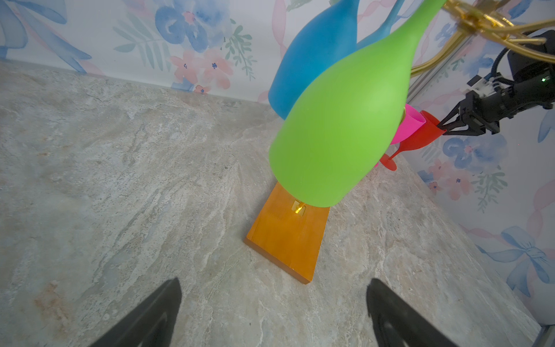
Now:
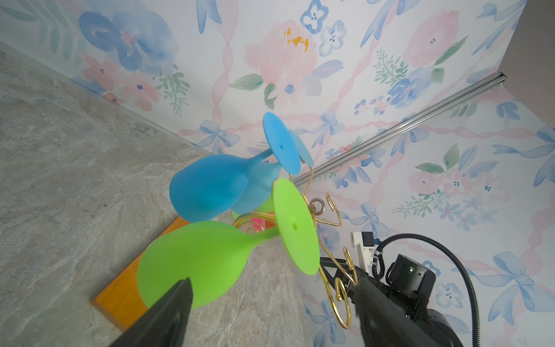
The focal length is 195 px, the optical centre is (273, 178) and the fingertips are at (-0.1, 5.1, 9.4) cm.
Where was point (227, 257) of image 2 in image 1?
[388, 68]
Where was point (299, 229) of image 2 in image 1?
out of view
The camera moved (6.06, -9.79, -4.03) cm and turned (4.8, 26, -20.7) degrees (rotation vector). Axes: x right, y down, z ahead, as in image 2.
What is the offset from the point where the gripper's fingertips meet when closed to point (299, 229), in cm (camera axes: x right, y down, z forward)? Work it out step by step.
Match in image 1: out of view, so can't triangulate
Estimated depth: about 16.3 cm
Right of the camera: about 2.2 cm
Down from the camera: about 4.0 cm
From the fingertips = (right, down, depth) - fingertips = (2.2, 4.0, 16.3) - (-0.1, 5.1, 9.4) = (2.3, -1.1, 6.9) cm
Between the fingers? no
